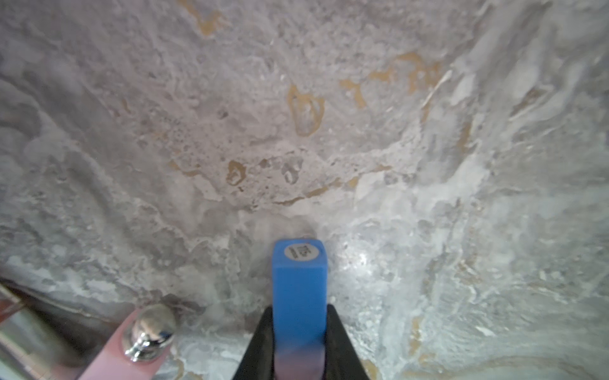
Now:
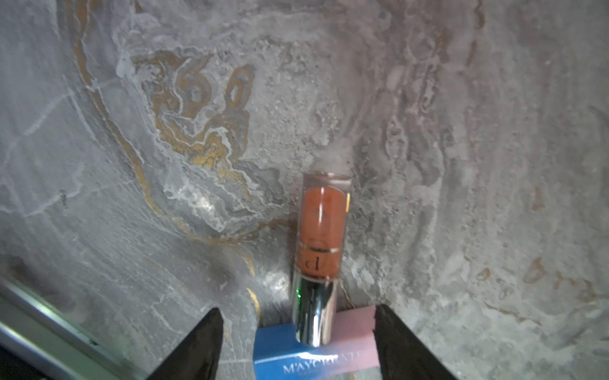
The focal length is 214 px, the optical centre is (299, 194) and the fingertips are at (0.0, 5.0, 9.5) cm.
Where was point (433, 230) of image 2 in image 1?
[109, 177]
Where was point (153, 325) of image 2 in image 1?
out of view
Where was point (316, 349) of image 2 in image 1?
out of view
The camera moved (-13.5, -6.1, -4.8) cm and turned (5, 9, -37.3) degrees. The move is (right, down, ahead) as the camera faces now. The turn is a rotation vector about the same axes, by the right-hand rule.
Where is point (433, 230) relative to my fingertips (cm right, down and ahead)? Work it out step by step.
Match in image 1: (109, 177)
Lens distortion: small
Corrected for the turn = (109, 177) rotated by (-5, -9, 37.3) degrees = (101, 56)
Disparity in x = 101 - 433 = -332 px
Pixels from centre = 101 - 299 = -198 px
Depth = (focal length * move right - pixels from centre * move ahead) / disparity = (214 * (-13.5) - (-198) * (-4.8)) / (-332) = (-2889 - 950.4) / (-332) = -3839.4 / (-332) = 11.6 cm
Right of the camera: about 7.3 cm
Down from the camera: about 1.8 cm
From the fingertips = (right, down, depth) - fingertips = (7.3, 1.8, 11.6) - (0.0, 5.0, 9.5) = (7.3, -3.2, 2.1) cm
Would closing now pinch that exact spot? no
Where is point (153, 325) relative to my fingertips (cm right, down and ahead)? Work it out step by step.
Match in image 1: out of view, so can't triangulate
Estimated depth: about 11.3 cm
Right of the camera: about -7.7 cm
Down from the camera: about 6.5 cm
From the fingertips = (right, down, depth) - fingertips = (-7.7, 6.5, 11.3) - (0.0, 5.0, 9.5) = (-7.7, 1.5, 1.8) cm
Would closing now pinch that exact spot? no
